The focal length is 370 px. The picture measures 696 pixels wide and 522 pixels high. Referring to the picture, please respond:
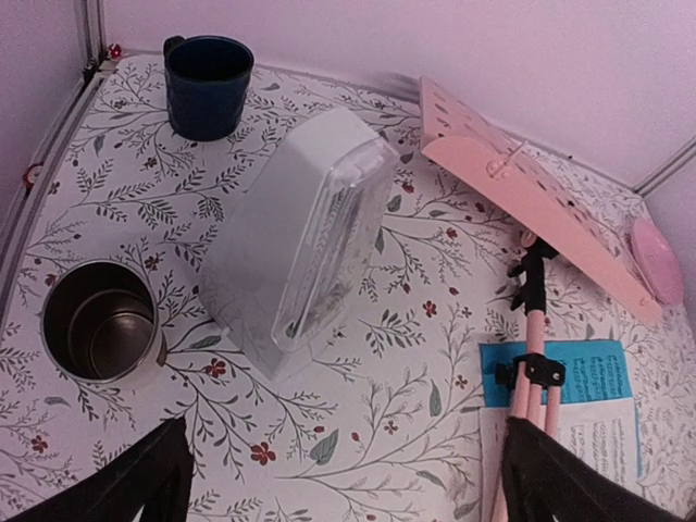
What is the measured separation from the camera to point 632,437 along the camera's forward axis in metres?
0.367

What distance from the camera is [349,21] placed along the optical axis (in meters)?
0.431

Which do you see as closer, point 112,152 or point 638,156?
point 112,152

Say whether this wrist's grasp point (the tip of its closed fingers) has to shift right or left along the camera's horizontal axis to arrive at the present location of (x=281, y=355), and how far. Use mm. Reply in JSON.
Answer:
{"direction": "left", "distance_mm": 42}

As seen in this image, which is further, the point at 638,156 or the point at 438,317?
the point at 638,156

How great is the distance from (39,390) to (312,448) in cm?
22.5

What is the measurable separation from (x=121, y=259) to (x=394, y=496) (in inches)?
12.08

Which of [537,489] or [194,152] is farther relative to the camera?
[194,152]

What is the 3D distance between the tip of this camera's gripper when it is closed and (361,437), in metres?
0.211

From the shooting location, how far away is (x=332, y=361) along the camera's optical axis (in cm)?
30.4

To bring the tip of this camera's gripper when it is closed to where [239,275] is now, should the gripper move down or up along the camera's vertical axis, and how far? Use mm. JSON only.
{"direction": "up", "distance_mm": 40}

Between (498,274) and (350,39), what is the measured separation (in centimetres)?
37.0

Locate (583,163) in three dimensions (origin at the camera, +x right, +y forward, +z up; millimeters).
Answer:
(520, 678, 203)

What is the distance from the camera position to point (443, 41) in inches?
18.12

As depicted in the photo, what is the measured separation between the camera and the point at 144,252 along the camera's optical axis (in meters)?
0.292

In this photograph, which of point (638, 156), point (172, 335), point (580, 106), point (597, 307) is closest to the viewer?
point (172, 335)

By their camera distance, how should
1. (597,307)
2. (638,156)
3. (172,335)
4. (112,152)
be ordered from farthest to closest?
(638,156) → (597,307) → (112,152) → (172,335)

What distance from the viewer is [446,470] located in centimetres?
28.6

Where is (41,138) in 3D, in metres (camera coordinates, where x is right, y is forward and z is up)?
(-0.369, 0.331, 0.143)

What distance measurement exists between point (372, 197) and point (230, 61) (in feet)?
0.947

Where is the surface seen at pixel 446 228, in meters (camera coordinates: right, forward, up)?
(0.118, 0.419, 0.032)

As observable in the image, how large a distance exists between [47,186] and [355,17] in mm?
425

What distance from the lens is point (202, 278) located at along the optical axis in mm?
260

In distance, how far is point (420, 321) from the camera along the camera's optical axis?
35.0cm

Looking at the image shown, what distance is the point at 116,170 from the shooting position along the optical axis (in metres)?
0.318

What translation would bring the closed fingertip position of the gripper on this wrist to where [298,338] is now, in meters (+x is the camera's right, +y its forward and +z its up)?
(-0.031, 0.144, -0.002)

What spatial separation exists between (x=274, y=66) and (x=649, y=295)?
0.591m
